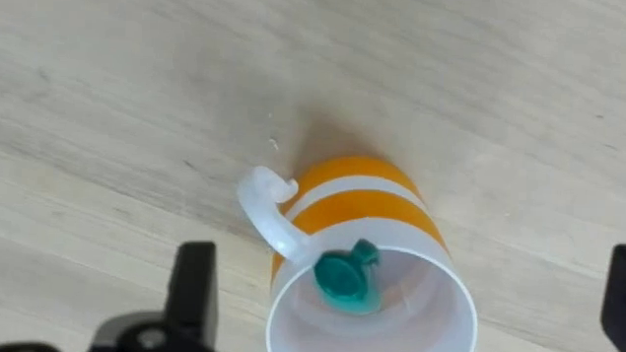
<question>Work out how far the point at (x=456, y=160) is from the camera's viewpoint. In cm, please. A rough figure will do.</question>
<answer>32</answer>
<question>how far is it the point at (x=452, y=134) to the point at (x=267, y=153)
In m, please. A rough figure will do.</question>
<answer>0.08</answer>
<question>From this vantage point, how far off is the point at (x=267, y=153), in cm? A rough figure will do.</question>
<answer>31</answer>
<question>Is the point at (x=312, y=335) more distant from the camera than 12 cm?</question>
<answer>Yep.</answer>
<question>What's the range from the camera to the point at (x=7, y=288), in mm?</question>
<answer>333</answer>
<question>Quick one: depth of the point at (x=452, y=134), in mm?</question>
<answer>310</answer>
